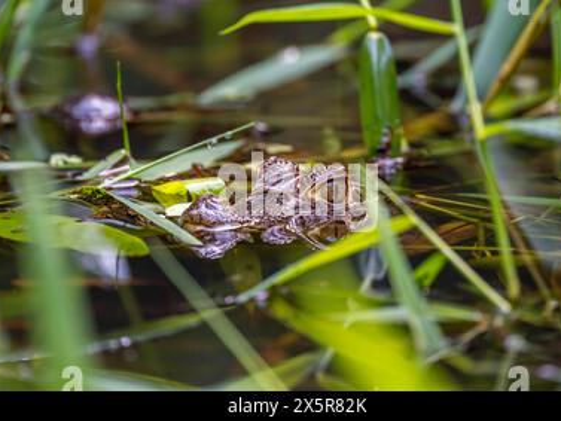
Could you tell me the width of the floating leaf seen at (x=273, y=73) (centimetres)? A rough figure will do. Answer in a sentence.
Answer:
It's about 2cm across.
Of the plant stem seen at (x=122, y=109) and the floating leaf seen at (x=273, y=73), which one is farther from the camera? Answer in a sentence.
Answer:
The farther one is the floating leaf.
The plant stem seen at (x=122, y=109): how long (centimetres)? A rough figure will do. Answer in a sentence.
Answer:
My estimate is 5cm.
Give an estimate of the overall length of the green leaf seen at (x=188, y=156). Measure in centimetres. A rough figure will do. Tell me briefly.
Answer:
Roughly 9cm at its longest.
